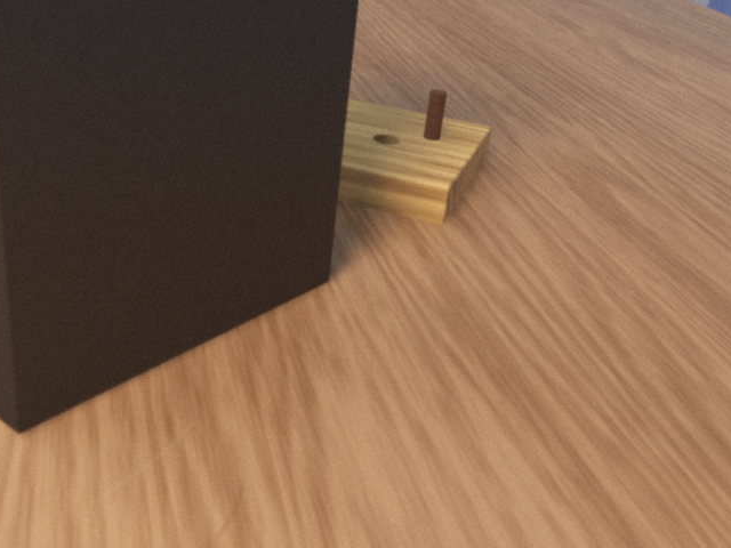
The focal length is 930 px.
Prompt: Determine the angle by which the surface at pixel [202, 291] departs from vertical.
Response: Around 0 deg.

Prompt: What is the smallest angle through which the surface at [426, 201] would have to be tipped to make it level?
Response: Around 90 deg.

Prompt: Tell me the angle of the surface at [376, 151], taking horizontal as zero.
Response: Around 0 deg.

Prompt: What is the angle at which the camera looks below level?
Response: Around 27 deg.

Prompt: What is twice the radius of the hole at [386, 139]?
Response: Around 11 millimetres.

